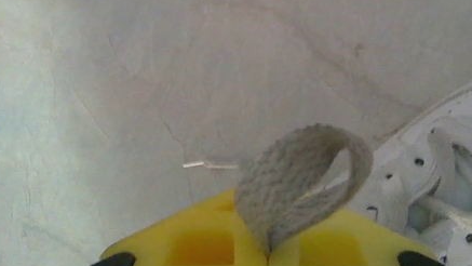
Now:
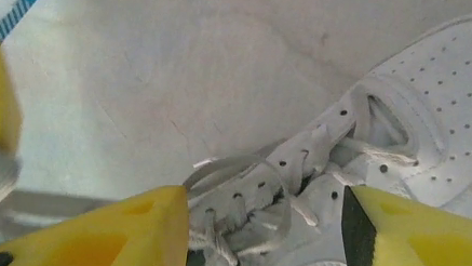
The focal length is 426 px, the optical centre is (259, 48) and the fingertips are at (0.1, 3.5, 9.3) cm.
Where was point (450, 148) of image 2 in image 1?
out of view
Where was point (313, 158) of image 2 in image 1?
[389, 220]
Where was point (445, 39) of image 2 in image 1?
out of view
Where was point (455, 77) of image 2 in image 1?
out of view
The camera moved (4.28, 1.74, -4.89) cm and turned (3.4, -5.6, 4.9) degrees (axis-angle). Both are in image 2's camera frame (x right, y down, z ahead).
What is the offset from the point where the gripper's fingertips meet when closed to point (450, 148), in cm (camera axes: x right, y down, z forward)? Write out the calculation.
Same point in image 1: out of view, so can't triangulate
Depth ≈ 18.8 cm
Right of the camera = (x - centre x) × depth / focal length = (450 - 259) × 18.8 / 426 = 8.4 cm
Down from the camera = (y - centre y) × depth / focal length = (148 - 48) × 18.8 / 426 = 4.4 cm
From the fingertips = (right, down, depth) - fingertips = (8.4, 4.4, 18.8) - (0.1, 3.5, 9.3) = (8.3, 0.9, 9.5) cm
Would the fingertips close on that exact spot? no
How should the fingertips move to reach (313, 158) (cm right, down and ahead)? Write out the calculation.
Same point in image 1: (389, 220)
Lens distortion: small
With the camera's turn undone = (389, 220) rotated by (-3.4, 5.6, -4.9) degrees = (457, 243)
Parallax in x = 457 - 313 = 144 px
Pixels from centre = 457 - 259 = 198 px
Depth = (focal length × move right - pixels from centre × move ahead) / parallax = (426 × 4.28 - 198 × (-4.89)) / 144 = (1823.28 - (-968.22)) / 144 = 2791.5 / 144 = 19.4 cm
Right of the camera = (x - centre x) × depth / focal length = (313 - 259) × 19.4 / 426 = 2.5 cm
Down from the camera = (y - centre y) × depth / focal length = (158 - 48) × 19.4 / 426 = 5.0 cm
From the fingertips = (right, down, depth) - fingertips = (2.5, 5.0, 19.4) - (0.1, 3.5, 9.3) = (2.4, 1.5, 10.1) cm
Would the fingertips close on that exact spot? no
